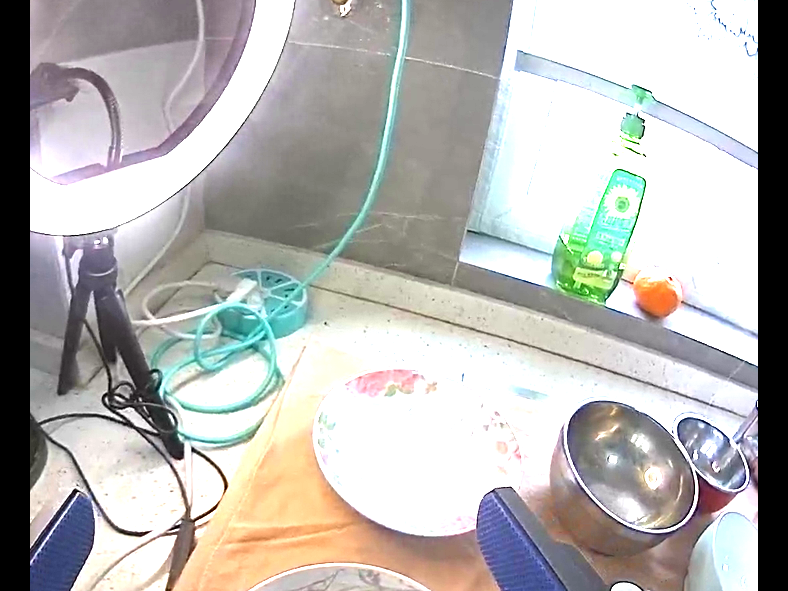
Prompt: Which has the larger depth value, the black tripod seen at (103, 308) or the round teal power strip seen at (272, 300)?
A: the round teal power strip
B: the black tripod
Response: A: the round teal power strip

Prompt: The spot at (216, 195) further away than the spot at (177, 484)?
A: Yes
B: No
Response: A: Yes

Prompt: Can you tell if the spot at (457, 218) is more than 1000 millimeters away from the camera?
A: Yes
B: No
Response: B: No

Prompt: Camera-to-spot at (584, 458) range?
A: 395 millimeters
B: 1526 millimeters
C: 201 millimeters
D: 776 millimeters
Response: A: 395 millimeters

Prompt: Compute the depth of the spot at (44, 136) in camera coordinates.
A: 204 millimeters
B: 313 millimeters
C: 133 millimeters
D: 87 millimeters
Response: B: 313 millimeters

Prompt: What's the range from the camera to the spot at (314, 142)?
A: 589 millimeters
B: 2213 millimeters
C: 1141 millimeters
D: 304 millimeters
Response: A: 589 millimeters

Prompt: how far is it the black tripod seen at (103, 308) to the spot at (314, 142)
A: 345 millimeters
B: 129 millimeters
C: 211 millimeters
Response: A: 345 millimeters

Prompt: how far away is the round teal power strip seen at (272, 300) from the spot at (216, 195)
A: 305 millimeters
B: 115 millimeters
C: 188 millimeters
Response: C: 188 millimeters

